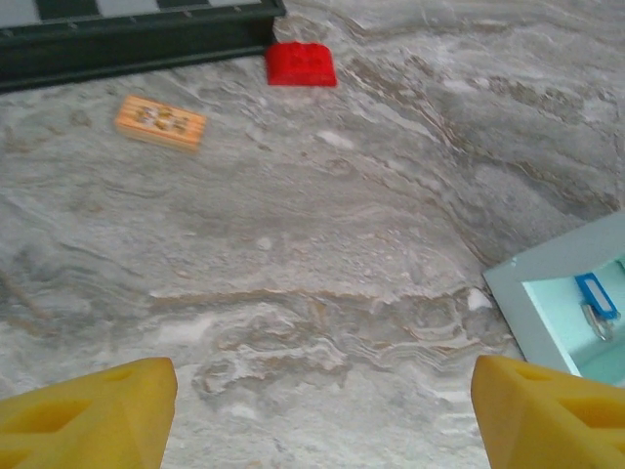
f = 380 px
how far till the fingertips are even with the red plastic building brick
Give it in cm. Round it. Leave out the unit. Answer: 29
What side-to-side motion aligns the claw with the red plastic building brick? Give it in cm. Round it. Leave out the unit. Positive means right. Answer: -2
